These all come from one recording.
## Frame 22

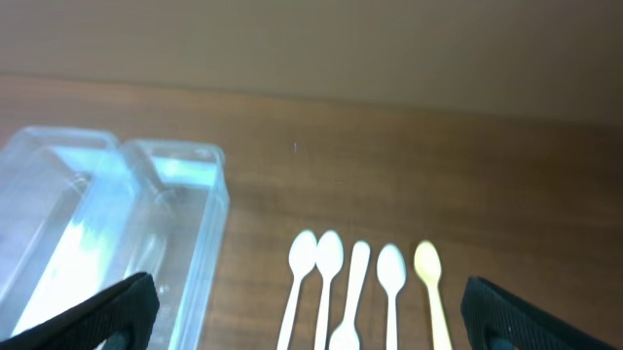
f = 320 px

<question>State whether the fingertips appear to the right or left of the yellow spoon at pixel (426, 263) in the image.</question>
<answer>left</answer>
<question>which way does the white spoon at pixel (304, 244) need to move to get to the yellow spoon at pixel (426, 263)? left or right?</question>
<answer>right</answer>
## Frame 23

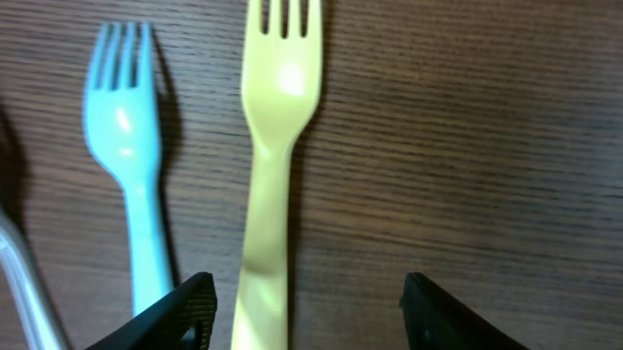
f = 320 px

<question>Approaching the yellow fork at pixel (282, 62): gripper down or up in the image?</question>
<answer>up</answer>
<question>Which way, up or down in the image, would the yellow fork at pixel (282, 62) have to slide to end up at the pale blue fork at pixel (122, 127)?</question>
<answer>down</answer>
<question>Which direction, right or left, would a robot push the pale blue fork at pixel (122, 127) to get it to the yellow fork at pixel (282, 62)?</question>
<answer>right</answer>
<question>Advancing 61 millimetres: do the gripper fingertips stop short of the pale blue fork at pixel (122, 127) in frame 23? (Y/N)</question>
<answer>N</answer>
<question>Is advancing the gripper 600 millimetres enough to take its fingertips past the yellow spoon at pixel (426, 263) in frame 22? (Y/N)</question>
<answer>Y</answer>
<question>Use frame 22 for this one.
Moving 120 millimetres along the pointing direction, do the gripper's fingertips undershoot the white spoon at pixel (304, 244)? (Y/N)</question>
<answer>Y</answer>
